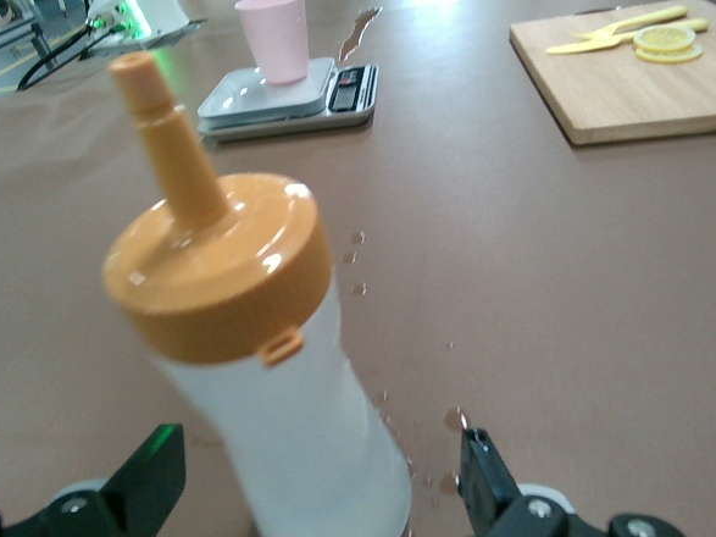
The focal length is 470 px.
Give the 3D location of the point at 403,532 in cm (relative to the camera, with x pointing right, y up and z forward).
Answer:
(1.9, -11.4, 20.2)

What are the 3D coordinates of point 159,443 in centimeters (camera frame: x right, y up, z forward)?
(-5.7, -5.0, 13.4)

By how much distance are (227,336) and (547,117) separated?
0.443 meters

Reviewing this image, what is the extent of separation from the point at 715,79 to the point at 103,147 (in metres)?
0.671

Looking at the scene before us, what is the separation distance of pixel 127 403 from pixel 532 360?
0.771 ft

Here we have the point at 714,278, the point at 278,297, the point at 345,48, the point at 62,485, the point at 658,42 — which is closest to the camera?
the point at 278,297

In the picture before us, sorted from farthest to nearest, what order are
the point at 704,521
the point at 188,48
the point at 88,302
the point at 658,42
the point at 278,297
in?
the point at 188,48, the point at 658,42, the point at 88,302, the point at 704,521, the point at 278,297

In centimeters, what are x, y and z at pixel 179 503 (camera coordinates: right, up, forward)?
(-8.6, -11.4, 22.8)

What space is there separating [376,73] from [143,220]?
0.512 m

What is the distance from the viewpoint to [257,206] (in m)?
0.117

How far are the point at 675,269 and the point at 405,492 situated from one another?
21.6 cm

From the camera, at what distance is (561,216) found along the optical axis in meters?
0.343

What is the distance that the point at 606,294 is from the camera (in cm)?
28.2

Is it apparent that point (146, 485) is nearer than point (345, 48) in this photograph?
Yes

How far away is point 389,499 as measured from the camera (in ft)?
0.620

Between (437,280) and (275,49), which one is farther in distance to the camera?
(275,49)

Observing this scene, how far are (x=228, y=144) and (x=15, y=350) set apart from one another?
0.298 m

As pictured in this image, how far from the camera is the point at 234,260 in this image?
10.7cm

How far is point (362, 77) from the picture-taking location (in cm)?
57.2

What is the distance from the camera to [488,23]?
0.714 m

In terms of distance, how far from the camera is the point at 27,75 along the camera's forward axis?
91.1cm

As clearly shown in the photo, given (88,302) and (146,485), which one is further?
(88,302)

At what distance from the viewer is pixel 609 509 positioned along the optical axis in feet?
0.642
